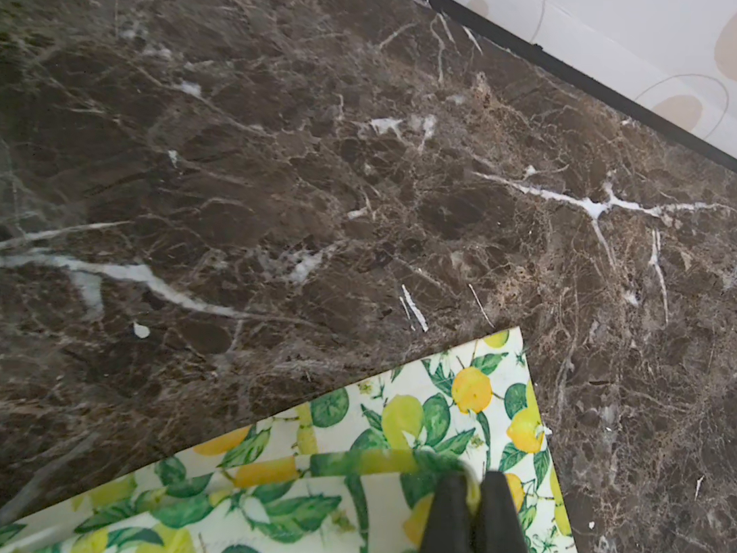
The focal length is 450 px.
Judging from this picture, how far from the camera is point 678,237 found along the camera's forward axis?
32.6 centimetres

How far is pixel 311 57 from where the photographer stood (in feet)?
0.84

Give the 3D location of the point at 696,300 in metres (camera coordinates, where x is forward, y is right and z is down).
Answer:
(0.318, 0.261, 0.019)

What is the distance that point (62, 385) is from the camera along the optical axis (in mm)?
198

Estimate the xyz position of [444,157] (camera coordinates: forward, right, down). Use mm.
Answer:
(270, 47, -68)

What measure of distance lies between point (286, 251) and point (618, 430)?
22.5cm

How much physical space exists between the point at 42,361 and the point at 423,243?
0.534ft

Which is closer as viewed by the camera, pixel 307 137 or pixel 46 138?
pixel 46 138

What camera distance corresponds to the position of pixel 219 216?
8.87 inches

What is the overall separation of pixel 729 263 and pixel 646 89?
164 millimetres

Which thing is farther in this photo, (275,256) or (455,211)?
(455,211)

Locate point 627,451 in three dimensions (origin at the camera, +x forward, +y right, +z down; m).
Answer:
(0.269, 0.165, 0.105)

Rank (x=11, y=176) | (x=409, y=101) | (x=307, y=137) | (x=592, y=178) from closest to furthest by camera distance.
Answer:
1. (x=11, y=176)
2. (x=307, y=137)
3. (x=409, y=101)
4. (x=592, y=178)

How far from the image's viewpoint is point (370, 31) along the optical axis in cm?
27.2

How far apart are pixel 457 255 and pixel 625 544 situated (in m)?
0.19

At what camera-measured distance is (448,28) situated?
0.959 feet

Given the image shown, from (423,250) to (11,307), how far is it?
0.17 metres

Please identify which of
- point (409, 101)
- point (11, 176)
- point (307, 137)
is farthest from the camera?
point (409, 101)

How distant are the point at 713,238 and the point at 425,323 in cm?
28.8

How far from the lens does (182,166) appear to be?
8.86 inches

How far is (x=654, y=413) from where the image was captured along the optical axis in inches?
11.09

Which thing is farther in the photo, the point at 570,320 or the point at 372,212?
the point at 570,320

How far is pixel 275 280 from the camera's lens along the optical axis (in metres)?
0.23
